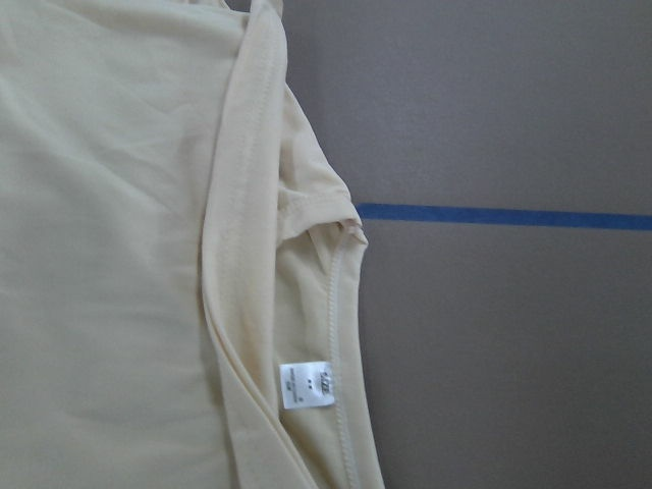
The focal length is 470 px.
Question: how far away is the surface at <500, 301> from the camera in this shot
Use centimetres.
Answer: ~25.9 centimetres

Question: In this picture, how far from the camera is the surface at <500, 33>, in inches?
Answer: ~13.0 inches

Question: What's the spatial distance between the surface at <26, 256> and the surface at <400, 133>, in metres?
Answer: ~0.215 metres

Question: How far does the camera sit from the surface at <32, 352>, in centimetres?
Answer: ~21.0 centimetres

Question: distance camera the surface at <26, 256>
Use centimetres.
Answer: ~22.8 centimetres

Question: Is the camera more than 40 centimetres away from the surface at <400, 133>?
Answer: no

